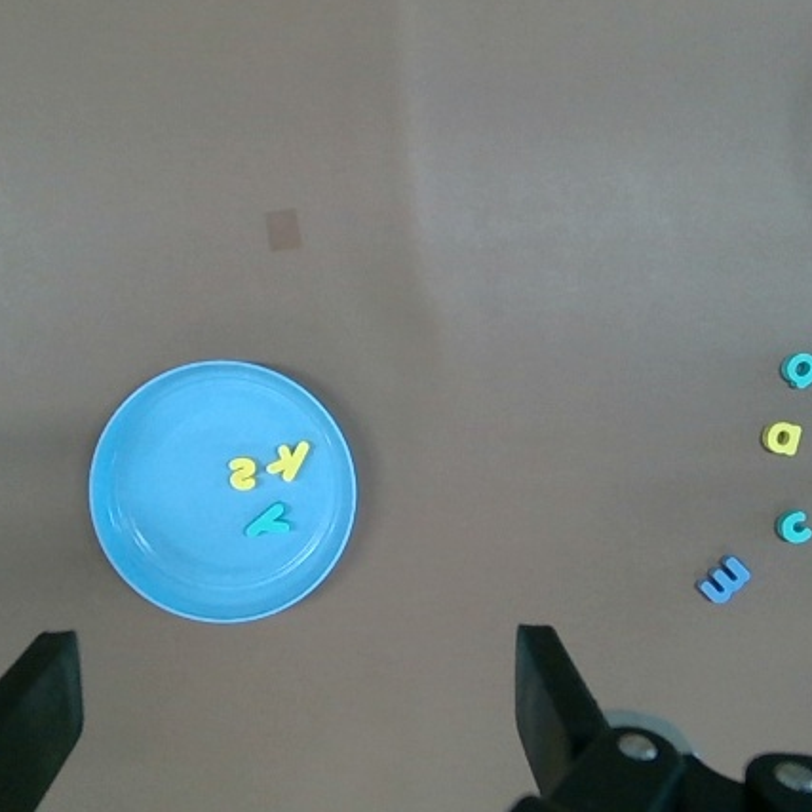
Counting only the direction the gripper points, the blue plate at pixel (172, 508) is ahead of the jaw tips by 15.5in.
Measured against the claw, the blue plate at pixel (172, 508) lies left.
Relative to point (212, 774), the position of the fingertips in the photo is higher.
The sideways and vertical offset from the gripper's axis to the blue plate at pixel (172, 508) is 4.9in to the left and 3.3in down.
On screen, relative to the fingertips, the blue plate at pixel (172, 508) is higher.
